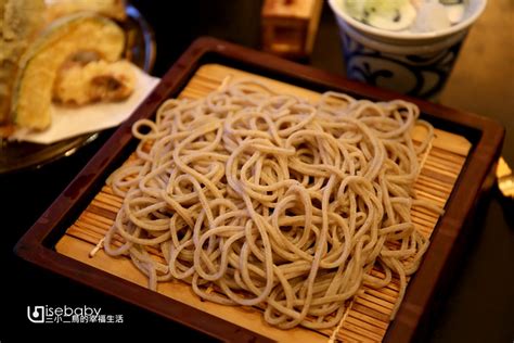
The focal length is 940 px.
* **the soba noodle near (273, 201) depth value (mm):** 497
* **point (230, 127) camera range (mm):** 531
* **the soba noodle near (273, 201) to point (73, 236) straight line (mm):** 111
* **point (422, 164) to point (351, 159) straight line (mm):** 47
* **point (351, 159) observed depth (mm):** 512
